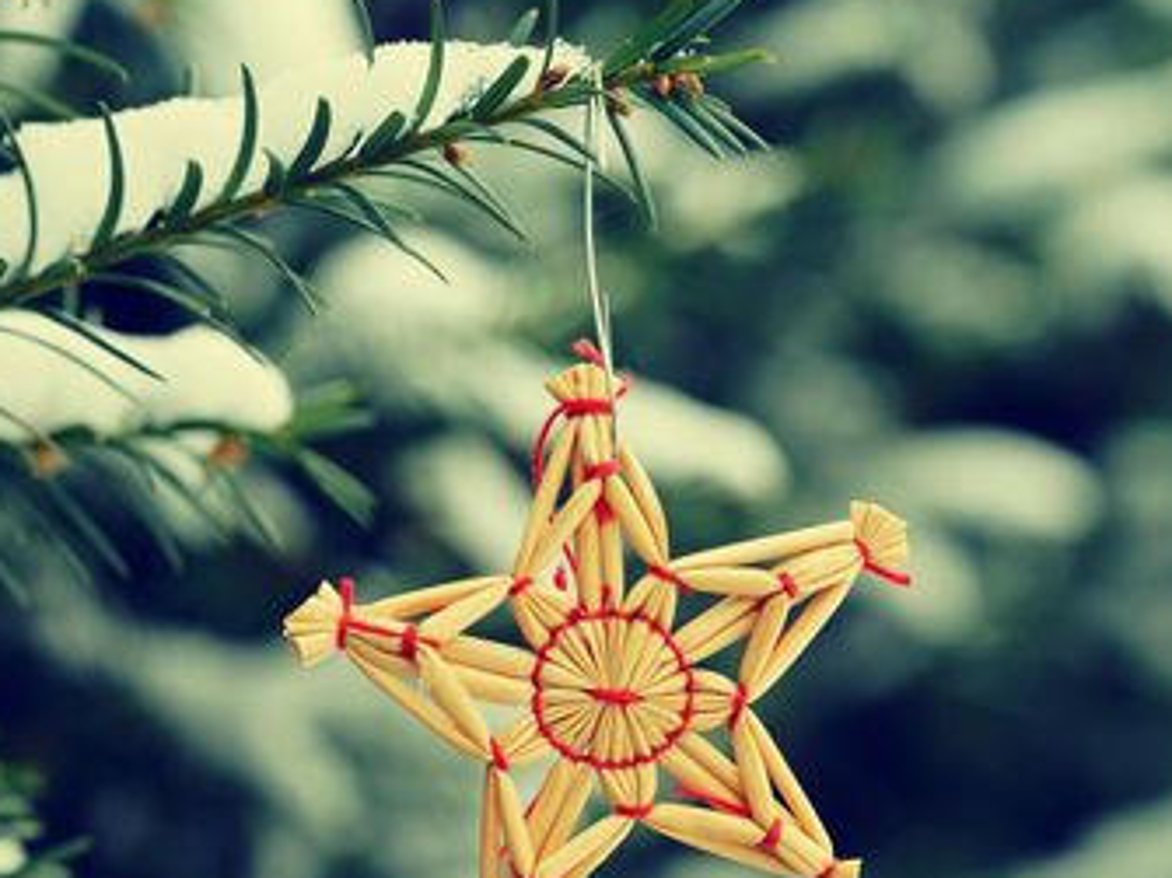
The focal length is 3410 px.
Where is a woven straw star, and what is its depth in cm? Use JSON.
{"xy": [613, 680], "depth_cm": 45.6}
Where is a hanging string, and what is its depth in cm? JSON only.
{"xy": [589, 246], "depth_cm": 46.1}
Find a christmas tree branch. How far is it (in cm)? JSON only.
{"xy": [316, 183], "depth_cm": 43.0}
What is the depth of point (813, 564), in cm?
46.3
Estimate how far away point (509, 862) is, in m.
0.461
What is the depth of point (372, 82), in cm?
44.1
